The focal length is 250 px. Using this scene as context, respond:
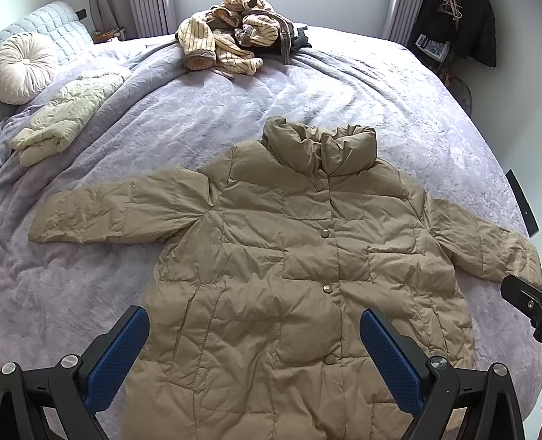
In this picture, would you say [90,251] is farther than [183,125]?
No

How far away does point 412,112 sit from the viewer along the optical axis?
0.663m

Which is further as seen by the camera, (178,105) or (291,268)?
(178,105)

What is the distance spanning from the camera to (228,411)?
234mm

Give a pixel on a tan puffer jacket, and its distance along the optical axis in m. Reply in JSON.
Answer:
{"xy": [291, 275], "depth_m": 0.347}

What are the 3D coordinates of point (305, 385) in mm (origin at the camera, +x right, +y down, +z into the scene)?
(45, 195, 251)

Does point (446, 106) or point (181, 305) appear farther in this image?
point (446, 106)

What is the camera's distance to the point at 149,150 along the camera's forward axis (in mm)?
520

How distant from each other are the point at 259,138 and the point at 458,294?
0.507 meters

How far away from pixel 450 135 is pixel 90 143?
1052 millimetres

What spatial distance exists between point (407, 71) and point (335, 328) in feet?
3.584

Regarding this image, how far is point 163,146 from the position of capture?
526 mm

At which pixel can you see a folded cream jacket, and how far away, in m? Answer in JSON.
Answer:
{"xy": [67, 116], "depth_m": 0.444}

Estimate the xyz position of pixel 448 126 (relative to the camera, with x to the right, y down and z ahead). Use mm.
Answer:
(594, -317, 646)

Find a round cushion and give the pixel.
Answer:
(20,69)

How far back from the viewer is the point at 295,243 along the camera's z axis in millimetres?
393

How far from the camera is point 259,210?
1.389ft

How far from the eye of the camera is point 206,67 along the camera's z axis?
72.3cm

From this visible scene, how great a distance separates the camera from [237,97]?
0.632 m

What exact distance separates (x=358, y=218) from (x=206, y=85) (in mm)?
588

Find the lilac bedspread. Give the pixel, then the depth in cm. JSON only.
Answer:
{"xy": [177, 120], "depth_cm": 57.9}
